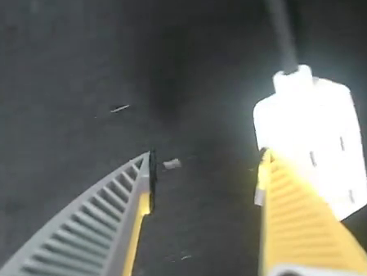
Prompt: distance from camera to the surface at (229, 91) in millimetres?
Response: 139 millimeters

Prompt: For the surface at (4, 193) and the surface at (274, 122), whose distance to the camera is larger?
Response: The surface at (4, 193)

Prompt: The surface at (120, 65) is how far from the camera in millimetres?
Response: 135 millimeters

Prompt: Would you say the surface at (63, 167) or the surface at (143, 203) is farther from the camera?
Response: The surface at (63, 167)

